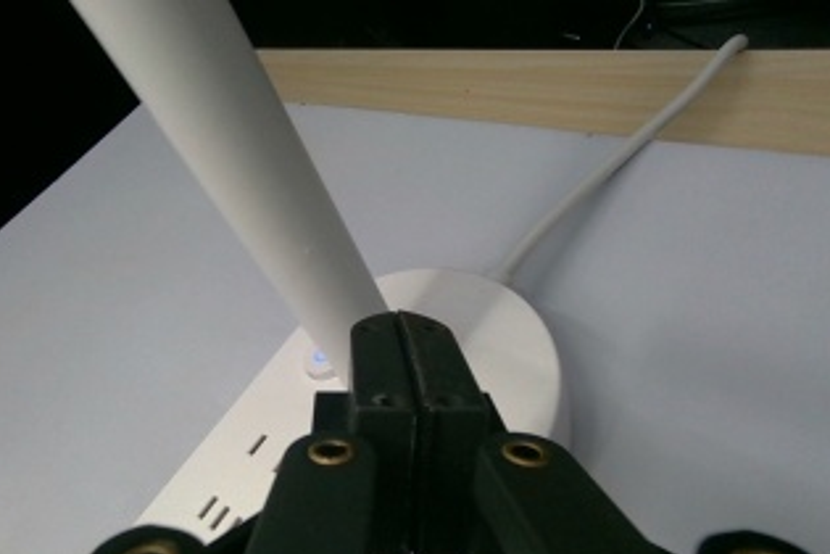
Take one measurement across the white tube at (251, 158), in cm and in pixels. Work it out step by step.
Real size ≈ 2.1 cm
Edge pixels: (206, 191), (293, 128)
Size in pixels = sqrt((293 - 206)^2 + (191 - 128)^2) = 107 px
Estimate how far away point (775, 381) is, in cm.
16.4
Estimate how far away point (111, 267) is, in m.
0.36
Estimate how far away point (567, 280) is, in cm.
21.5
